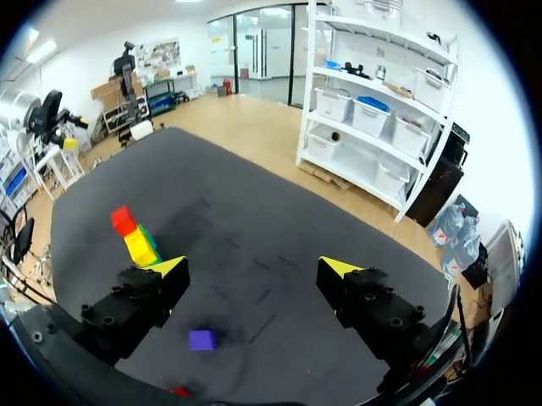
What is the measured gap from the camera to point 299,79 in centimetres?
266.4

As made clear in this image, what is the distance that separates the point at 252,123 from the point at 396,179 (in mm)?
1997

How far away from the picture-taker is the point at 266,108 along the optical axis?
9.524 ft

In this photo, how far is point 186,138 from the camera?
619 millimetres

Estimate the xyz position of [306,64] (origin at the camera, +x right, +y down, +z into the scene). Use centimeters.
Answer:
(79.5, -228.7, 238.6)

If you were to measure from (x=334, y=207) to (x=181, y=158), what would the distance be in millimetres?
461

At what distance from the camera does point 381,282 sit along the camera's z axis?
6.2cm

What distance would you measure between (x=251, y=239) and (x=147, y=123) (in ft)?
7.438

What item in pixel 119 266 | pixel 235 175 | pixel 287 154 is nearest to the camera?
pixel 119 266

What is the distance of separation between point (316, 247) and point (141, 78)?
4.189m

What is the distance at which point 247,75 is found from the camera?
328.1cm

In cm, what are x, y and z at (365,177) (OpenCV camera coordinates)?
(89.6, -17.1, 132.9)

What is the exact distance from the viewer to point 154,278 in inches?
2.73

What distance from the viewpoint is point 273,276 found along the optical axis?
0.273 m

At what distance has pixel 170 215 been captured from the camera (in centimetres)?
36.0

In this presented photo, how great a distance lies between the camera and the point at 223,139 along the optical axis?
81.42 inches

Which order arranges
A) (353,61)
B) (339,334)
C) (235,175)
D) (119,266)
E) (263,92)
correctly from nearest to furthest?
(339,334)
(119,266)
(235,175)
(353,61)
(263,92)

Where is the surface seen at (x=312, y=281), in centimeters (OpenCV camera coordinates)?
(8.6, 13.9, 26.5)

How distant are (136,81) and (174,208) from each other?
10.237 feet

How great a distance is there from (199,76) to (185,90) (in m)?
0.509

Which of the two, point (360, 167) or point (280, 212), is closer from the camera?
point (280, 212)

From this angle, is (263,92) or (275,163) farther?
(263,92)

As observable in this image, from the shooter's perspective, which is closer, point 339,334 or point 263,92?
point 339,334
